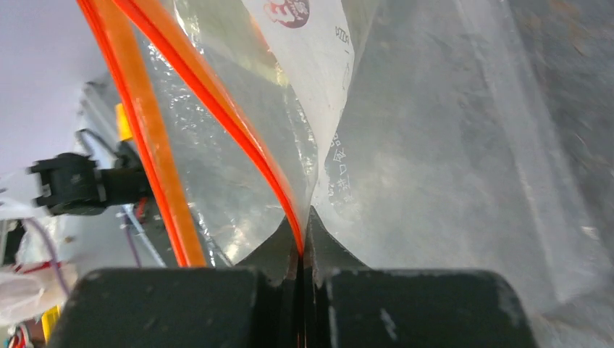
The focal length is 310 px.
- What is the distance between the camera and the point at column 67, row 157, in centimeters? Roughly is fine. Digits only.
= 45
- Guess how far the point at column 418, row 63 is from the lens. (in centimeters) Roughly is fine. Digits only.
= 28
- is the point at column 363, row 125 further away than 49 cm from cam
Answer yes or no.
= No.
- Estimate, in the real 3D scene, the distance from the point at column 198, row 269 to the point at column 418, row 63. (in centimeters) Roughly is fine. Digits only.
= 29
